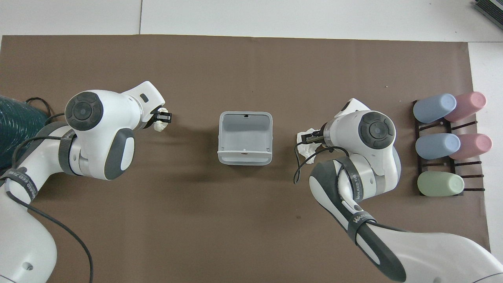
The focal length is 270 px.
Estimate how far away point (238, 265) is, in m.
0.822
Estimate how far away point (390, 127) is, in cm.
50.2
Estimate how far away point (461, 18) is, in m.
0.957
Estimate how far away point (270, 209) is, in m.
0.853
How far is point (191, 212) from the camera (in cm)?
84.9
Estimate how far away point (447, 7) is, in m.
0.959
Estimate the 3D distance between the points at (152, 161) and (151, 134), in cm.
8.9
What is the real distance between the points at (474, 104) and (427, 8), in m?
0.409
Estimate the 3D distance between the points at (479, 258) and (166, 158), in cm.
77.6
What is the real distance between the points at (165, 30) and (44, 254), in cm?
77.1
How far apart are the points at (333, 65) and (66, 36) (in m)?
0.926
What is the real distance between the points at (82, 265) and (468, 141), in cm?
120.1
